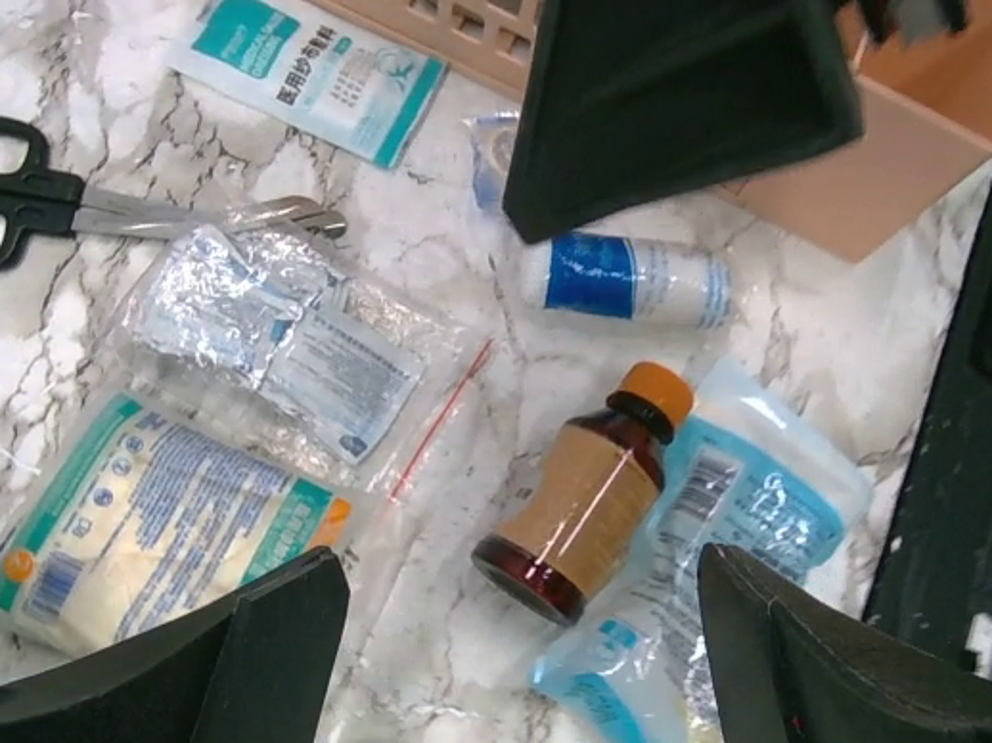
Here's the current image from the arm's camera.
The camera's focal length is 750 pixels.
To be level with the white bottle near [671, 286], the gripper must still advance 16 cm.
Taken left-right from the claw, the orange cap is located 4 cm to the right.
The along-axis distance from the fingertips to the orange cap works out to 12 cm.
For the fingers to line up with the white bottle near [671, 286], the hand should shift 5 cm to the right.
